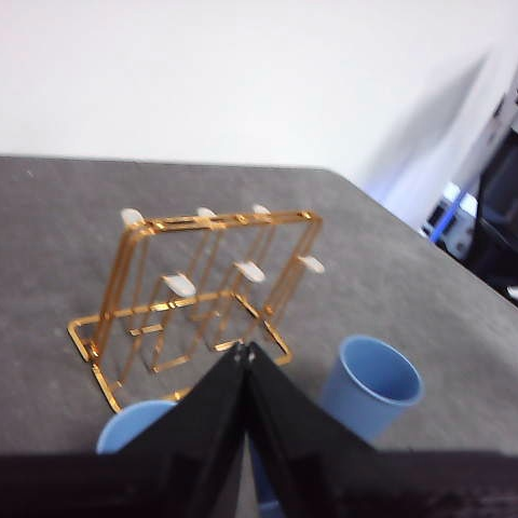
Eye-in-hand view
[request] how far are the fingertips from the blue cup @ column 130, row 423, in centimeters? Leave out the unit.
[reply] 23.2
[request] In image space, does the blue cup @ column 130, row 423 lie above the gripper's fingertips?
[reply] no
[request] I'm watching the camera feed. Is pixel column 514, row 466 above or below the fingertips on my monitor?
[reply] below
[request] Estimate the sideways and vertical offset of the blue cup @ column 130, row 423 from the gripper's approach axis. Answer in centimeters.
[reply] left by 7.8, down by 15.0
